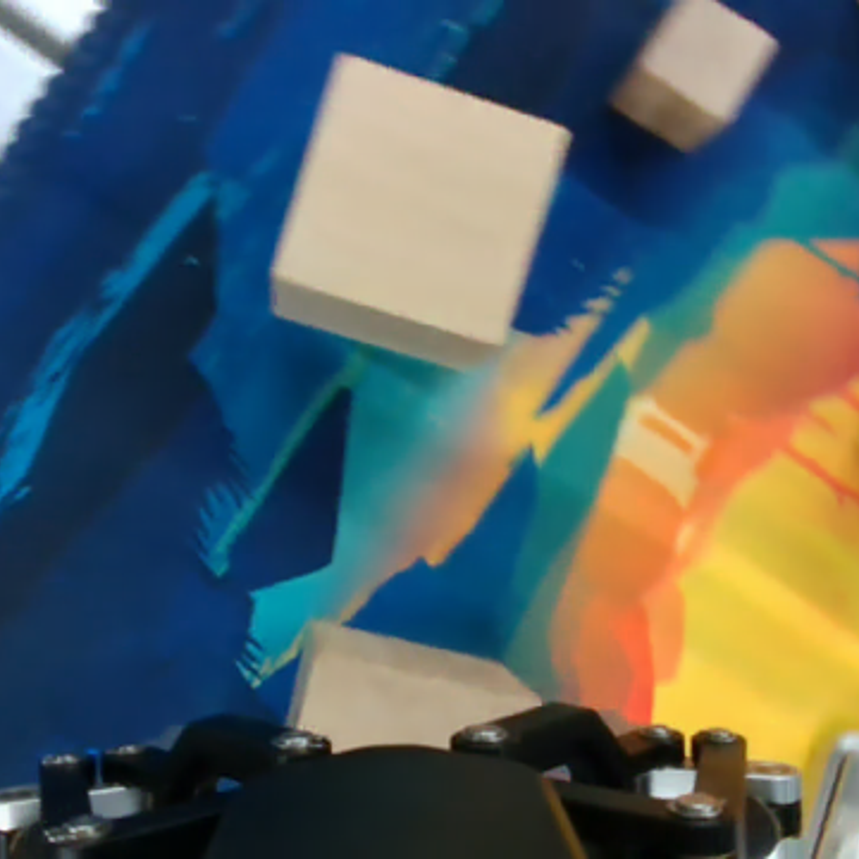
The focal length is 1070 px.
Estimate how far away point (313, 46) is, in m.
0.328
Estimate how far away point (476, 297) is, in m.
0.271
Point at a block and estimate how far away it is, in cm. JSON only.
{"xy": [428, 180], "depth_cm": 27.1}
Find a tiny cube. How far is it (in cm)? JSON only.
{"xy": [705, 58], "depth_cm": 31.0}
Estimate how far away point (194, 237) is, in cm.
32.3
